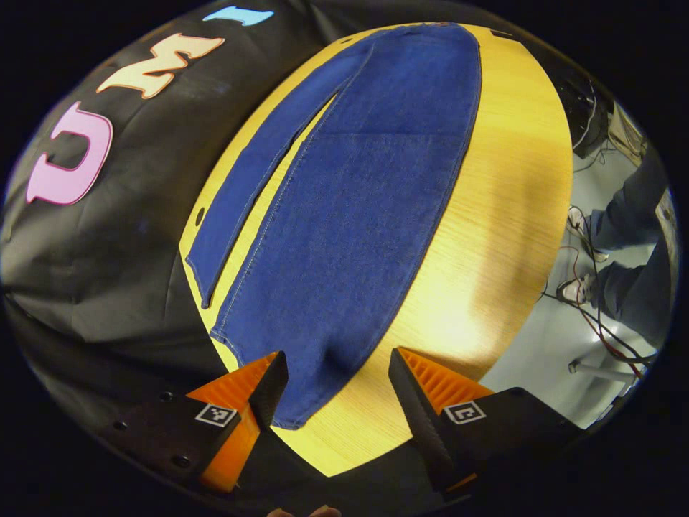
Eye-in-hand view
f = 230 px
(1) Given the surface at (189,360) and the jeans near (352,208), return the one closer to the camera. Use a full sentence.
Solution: Of the surface at (189,360) and the jeans near (352,208), the lower depth value goes to the jeans near (352,208).
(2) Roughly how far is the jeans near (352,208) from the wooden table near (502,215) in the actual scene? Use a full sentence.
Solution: From the jeans near (352,208) to the wooden table near (502,215) it is 0.119 meters.
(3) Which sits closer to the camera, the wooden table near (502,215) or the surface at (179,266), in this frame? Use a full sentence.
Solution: Out of the wooden table near (502,215) and the surface at (179,266), closest to the camera is the wooden table near (502,215).
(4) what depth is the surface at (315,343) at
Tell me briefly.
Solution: The camera depth at the surface at (315,343) is 0.177 meters.
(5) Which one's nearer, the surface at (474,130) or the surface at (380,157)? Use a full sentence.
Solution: Of the two, the surface at (474,130) and the surface at (380,157), the one nearest the camera is the surface at (474,130).
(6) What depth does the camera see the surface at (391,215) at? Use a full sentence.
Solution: The range from the camera to the surface at (391,215) is 0.167 meters.
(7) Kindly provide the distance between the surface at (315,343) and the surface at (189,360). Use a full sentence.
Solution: The distance of the surface at (315,343) from the surface at (189,360) is about 0.705 meters.
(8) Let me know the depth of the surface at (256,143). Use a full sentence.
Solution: From the viewpoint of this photo, the surface at (256,143) is 0.373 meters away.
